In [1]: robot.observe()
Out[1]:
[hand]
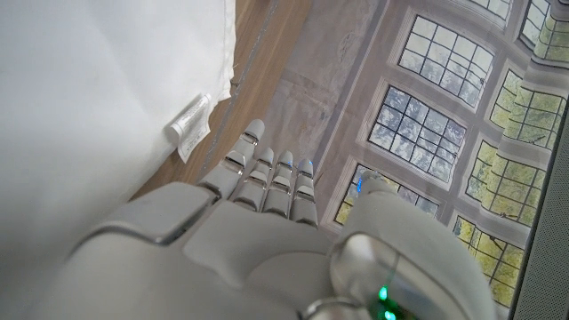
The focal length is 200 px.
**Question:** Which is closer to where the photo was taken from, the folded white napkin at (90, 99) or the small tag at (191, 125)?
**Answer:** the folded white napkin

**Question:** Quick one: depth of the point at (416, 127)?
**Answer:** 55.7 centimetres

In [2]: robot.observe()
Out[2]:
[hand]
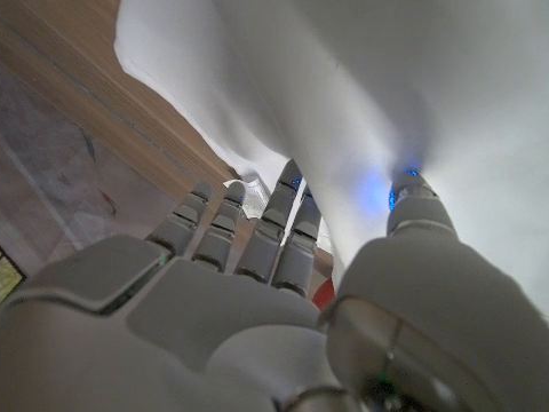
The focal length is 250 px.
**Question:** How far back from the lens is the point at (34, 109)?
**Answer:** 48.7 centimetres

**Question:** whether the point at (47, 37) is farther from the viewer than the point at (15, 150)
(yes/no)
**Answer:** no

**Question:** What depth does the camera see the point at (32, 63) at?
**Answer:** 35.3 centimetres

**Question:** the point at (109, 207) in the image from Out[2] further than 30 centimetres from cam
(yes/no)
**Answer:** yes

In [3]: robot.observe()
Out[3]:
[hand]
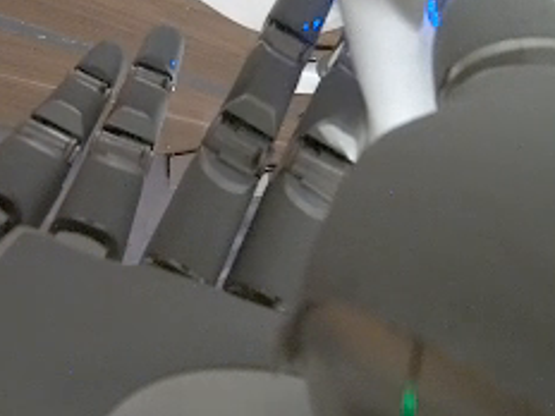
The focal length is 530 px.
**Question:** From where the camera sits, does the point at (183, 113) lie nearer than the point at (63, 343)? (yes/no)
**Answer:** no

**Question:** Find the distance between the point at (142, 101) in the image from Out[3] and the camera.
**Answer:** 12.8 centimetres

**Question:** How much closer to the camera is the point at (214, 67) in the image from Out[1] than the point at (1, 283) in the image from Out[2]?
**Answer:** 22.8 centimetres

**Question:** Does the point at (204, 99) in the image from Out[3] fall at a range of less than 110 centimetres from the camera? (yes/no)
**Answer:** yes

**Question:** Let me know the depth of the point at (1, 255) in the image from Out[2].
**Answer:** 43.1 centimetres

